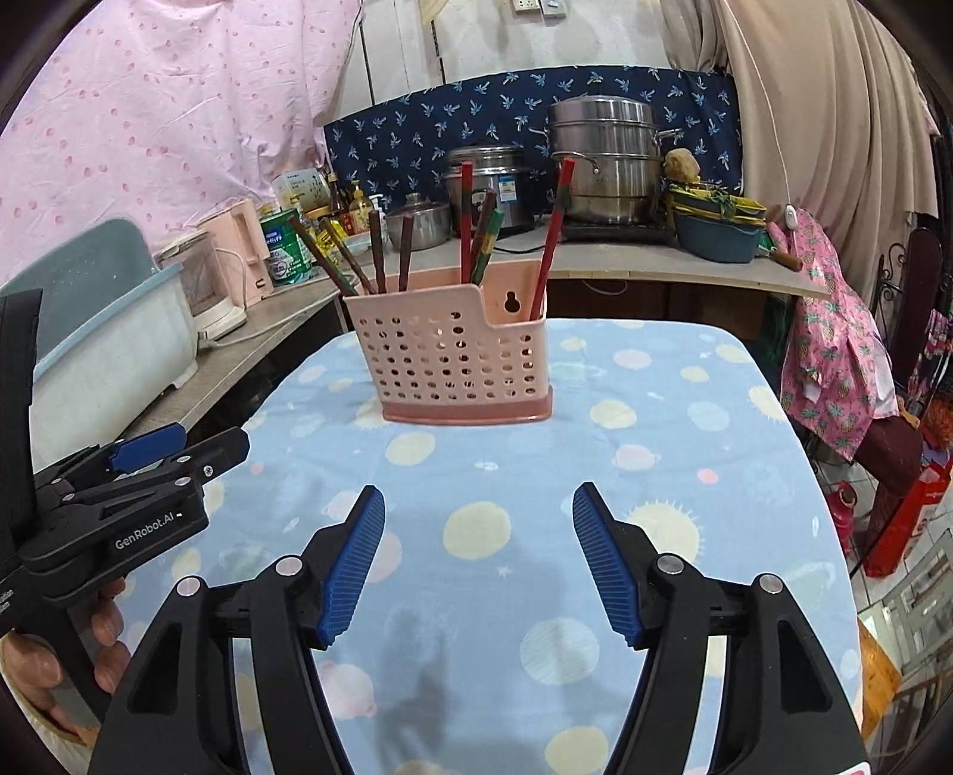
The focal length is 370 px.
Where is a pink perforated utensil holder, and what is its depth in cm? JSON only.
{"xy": [451, 353], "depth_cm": 33.7}
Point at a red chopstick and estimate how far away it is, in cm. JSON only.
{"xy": [567, 165], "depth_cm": 21.0}
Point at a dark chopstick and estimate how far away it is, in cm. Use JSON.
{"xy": [408, 219], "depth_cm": 24.7}
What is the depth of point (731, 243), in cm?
60.4
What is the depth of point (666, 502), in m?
0.258
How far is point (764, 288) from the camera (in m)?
0.552
